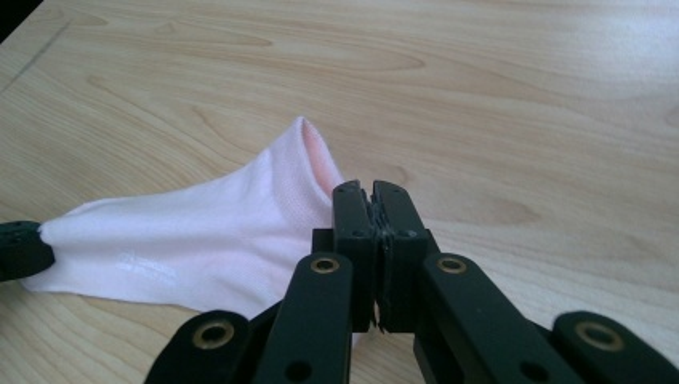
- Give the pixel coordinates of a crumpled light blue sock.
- This image doesn't seem to have a crumpled light blue sock in it.
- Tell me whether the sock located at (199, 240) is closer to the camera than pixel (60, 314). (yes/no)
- yes
